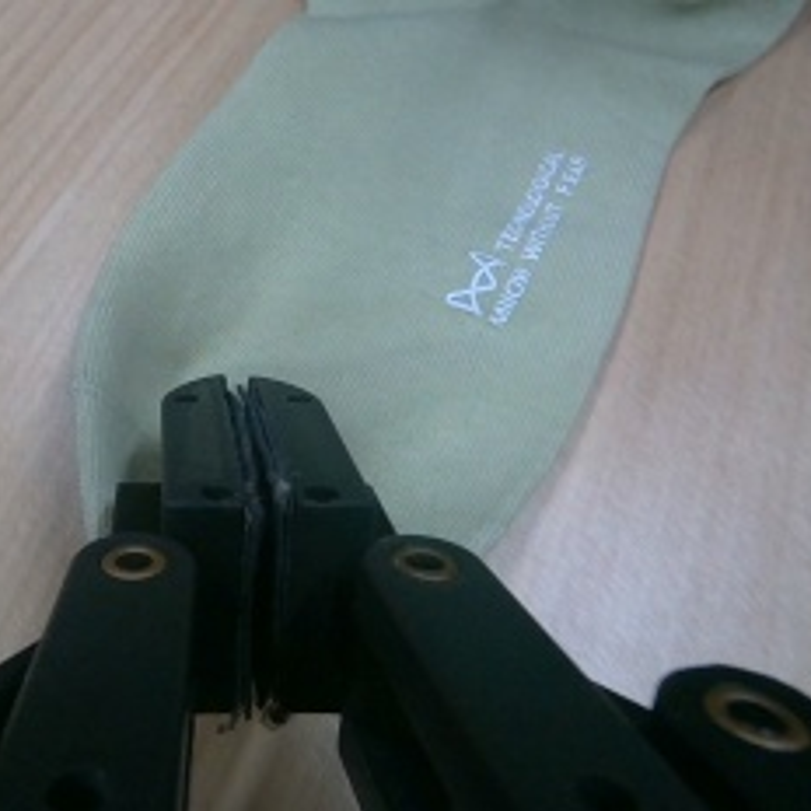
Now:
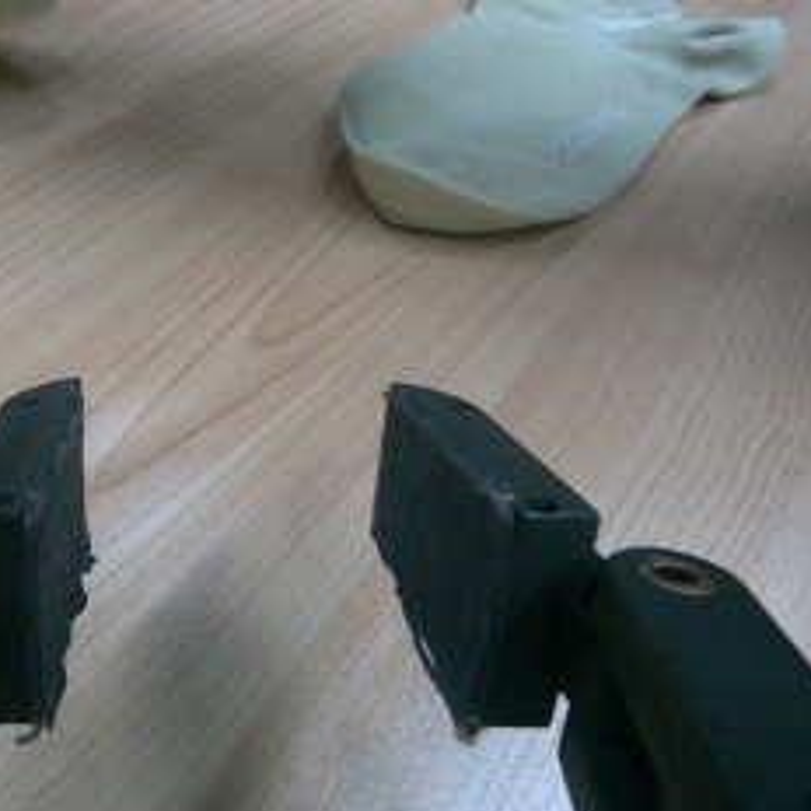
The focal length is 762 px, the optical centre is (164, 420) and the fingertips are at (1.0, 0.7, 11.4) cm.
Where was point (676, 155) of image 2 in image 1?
[679, 218]
